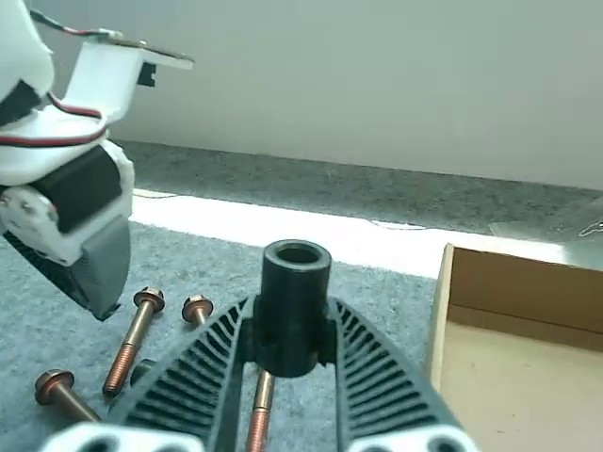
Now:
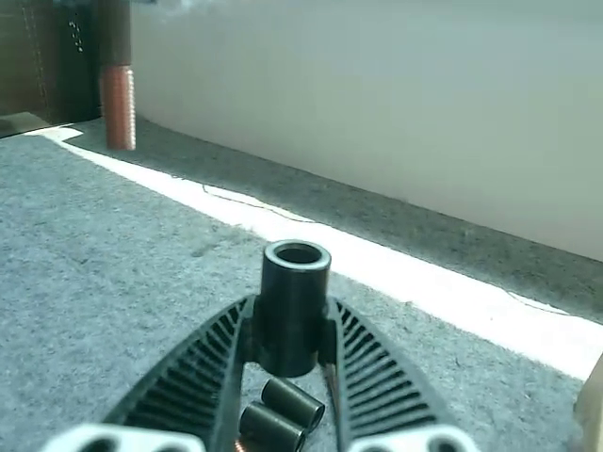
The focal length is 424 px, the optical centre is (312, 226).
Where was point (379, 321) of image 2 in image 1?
[251, 278]
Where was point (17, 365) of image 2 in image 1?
out of view
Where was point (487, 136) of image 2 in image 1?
[328, 74]
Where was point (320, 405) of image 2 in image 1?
hidden
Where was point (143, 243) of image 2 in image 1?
out of view
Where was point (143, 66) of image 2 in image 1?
out of view
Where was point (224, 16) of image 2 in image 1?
out of view
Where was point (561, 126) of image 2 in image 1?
[389, 53]
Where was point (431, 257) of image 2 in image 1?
[299, 204]
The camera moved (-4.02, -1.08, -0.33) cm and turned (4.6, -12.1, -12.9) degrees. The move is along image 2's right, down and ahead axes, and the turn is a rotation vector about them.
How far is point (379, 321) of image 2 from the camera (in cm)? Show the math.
Same point in image 1: (251, 278)
Lens distortion: small
With the camera's turn undone = (251, 278) rotated by (-4.6, 12.1, 12.9) degrees = (326, 307)
Parallax in x = 326 - 379 = -53 px
Pixels from centre = 326 - 312 = 14 px
Depth = (focal length * move right - pixels from centre * move ahead) / parallax = (424 * (-4.02) - 14 * (-0.33)) / (-53) = (-1704.48 - (-4.62)) / (-53) = -1699.86 / (-53) = 32.1 cm
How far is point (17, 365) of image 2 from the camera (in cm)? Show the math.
Same point in image 1: out of view, so can't triangulate
Depth: about 26.6 cm
